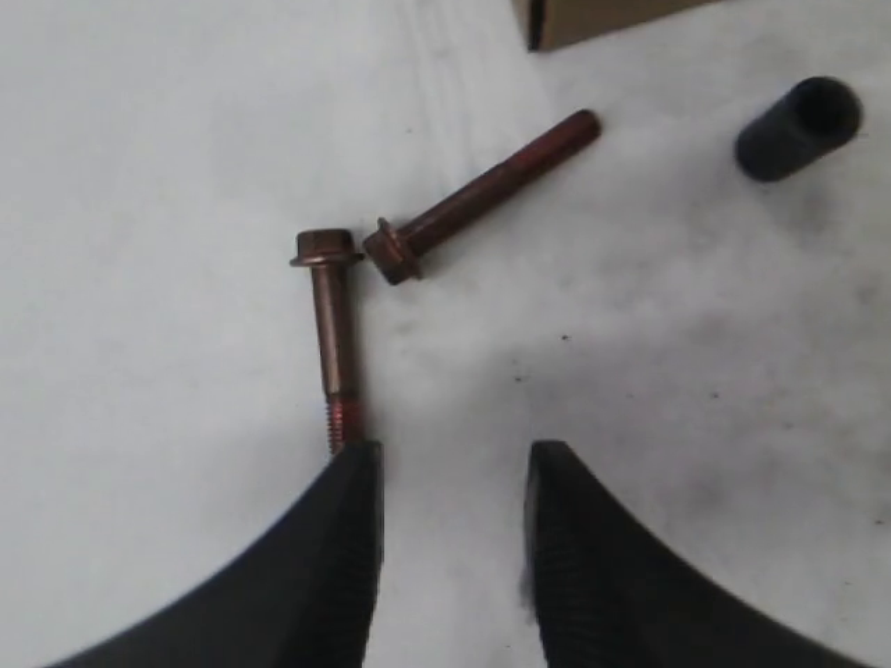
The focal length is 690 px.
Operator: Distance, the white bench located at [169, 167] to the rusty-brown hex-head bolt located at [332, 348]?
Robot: About 3 inches
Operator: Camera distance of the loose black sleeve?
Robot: About 6 inches
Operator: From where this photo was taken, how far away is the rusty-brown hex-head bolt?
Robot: About 7 inches
